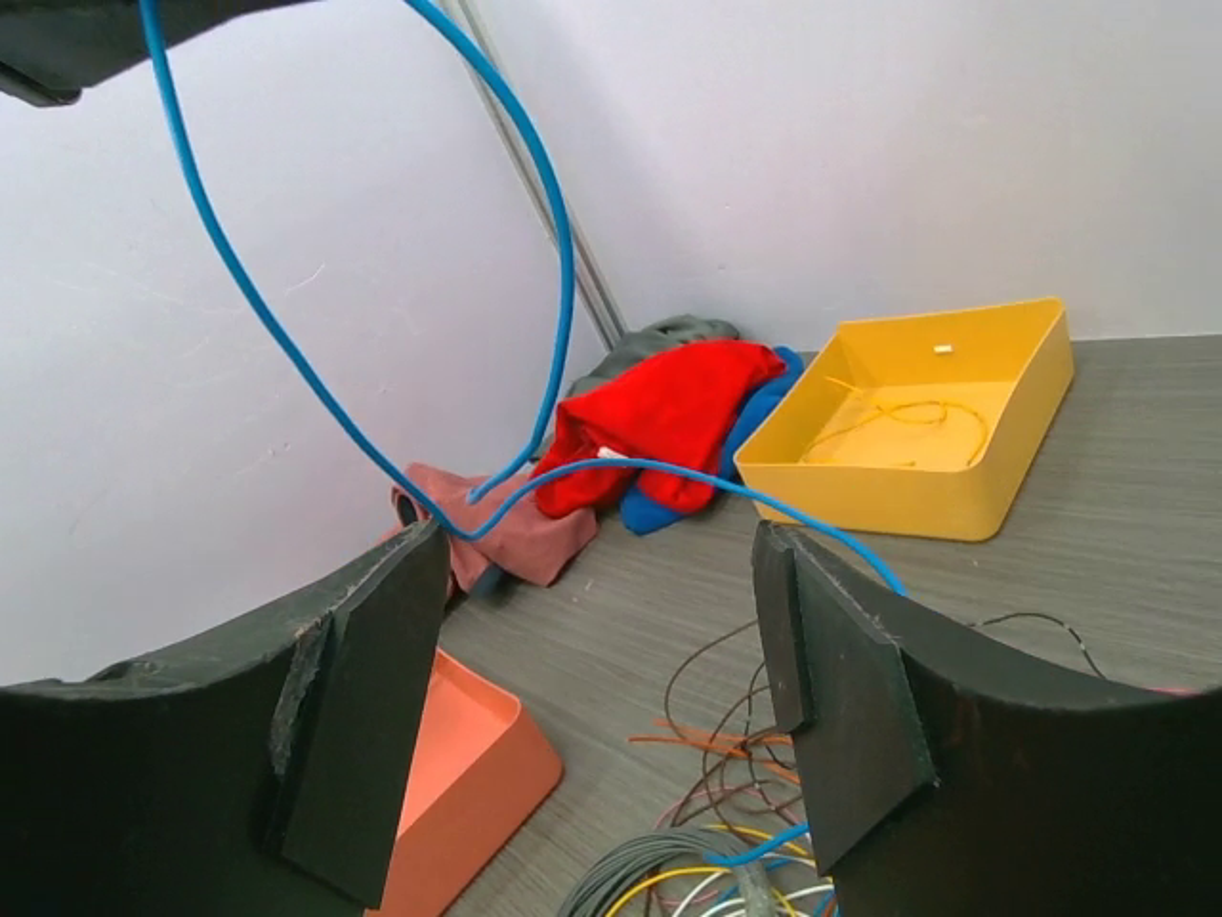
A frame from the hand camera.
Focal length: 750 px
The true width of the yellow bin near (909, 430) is 21.7 centimetres.
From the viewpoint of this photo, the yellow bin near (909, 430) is 59.4 centimetres away.
